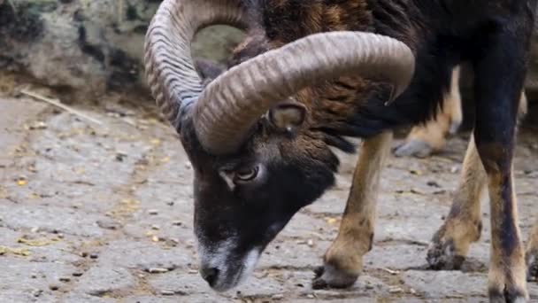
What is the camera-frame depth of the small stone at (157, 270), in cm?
1252.3
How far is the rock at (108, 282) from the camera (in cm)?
1200.0
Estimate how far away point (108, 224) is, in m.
14.461
